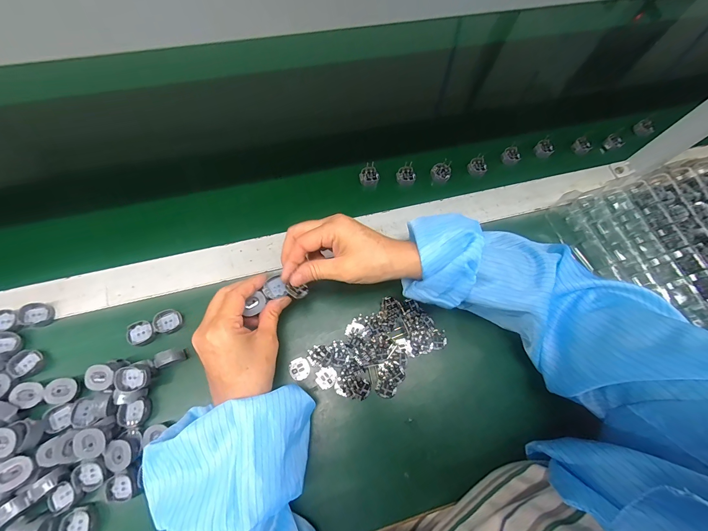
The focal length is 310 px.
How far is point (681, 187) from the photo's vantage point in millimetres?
443

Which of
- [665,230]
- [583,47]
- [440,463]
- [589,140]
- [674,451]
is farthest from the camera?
[583,47]

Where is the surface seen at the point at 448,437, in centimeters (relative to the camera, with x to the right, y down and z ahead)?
(10.6, 19.3, 34.5)

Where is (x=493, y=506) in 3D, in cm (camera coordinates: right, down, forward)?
(12.3, 21.2, 27.1)

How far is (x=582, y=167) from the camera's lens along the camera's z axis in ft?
1.621

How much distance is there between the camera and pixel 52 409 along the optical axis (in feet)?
1.040

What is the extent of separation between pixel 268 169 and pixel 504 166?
0.921 meters

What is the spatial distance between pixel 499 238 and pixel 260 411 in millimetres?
308

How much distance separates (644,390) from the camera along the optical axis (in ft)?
0.763

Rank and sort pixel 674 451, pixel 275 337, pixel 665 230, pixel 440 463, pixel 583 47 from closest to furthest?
pixel 674 451
pixel 275 337
pixel 440 463
pixel 665 230
pixel 583 47

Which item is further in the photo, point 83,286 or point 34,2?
point 34,2

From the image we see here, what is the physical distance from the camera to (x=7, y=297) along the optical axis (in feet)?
1.154

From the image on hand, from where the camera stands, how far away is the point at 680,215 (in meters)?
0.424

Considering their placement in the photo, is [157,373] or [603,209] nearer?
[157,373]

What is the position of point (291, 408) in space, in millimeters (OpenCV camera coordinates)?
(-56, 128, 276)

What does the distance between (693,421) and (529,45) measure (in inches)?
48.74

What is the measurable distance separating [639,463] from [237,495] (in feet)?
0.920

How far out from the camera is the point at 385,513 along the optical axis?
0.313 metres

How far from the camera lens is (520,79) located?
3.772 feet

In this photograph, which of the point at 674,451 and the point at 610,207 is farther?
the point at 610,207

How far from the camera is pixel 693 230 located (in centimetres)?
42.1

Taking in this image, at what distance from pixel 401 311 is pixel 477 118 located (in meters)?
0.761

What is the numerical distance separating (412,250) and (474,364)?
0.554 ft
